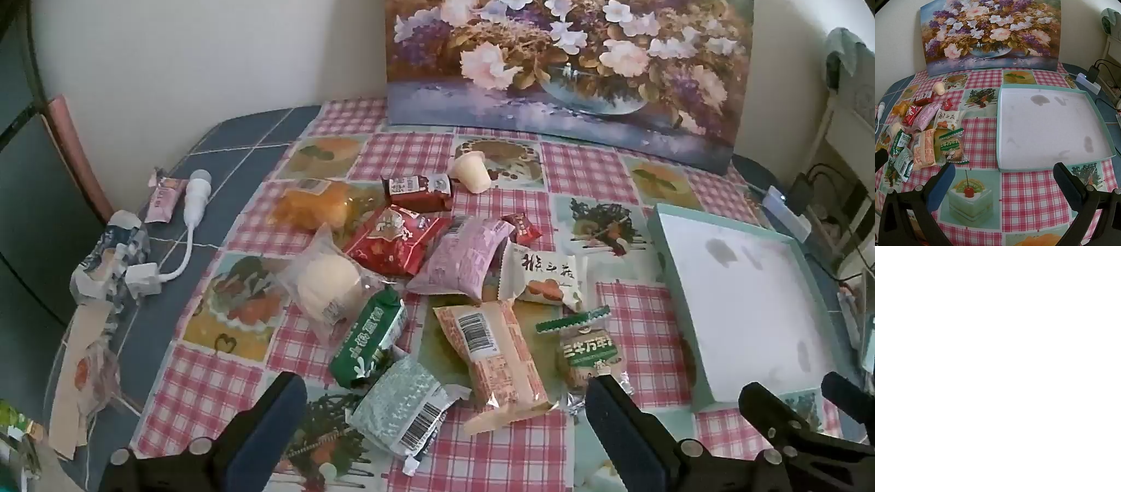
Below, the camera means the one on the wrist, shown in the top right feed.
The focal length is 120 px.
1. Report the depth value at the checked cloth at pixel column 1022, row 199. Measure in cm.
17.2 cm
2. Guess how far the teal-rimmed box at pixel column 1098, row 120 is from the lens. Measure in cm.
25.0 cm
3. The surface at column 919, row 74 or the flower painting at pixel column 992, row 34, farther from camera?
The surface at column 919, row 74
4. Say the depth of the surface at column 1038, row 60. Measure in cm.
41.2 cm
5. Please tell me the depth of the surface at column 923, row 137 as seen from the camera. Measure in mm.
231 mm
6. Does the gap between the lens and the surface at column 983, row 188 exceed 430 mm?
No
